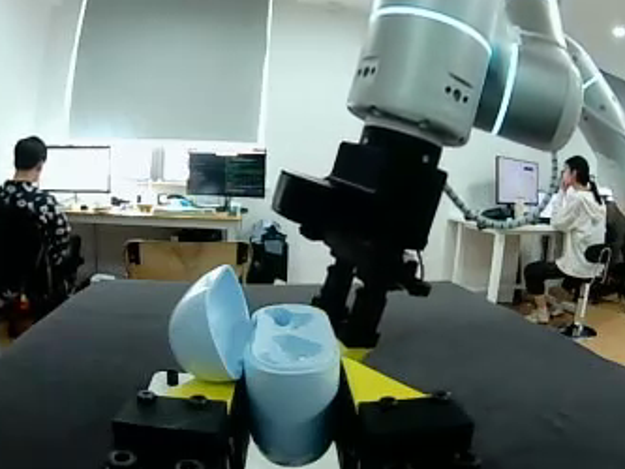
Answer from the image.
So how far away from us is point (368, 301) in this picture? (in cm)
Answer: 28.6cm.
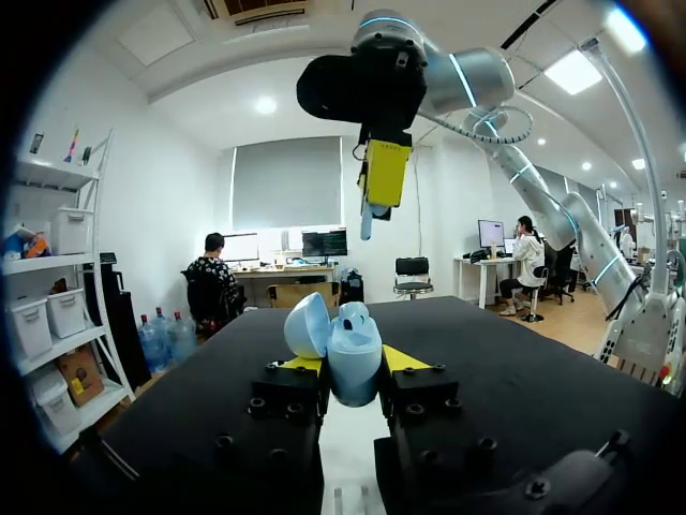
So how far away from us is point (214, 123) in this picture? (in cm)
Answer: 191.7cm.
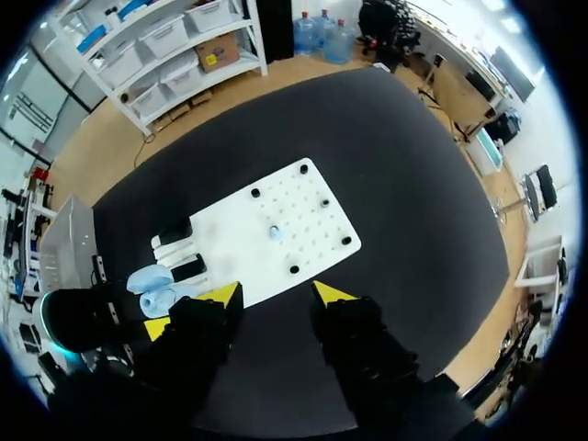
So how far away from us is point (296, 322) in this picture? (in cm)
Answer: 23.8cm.
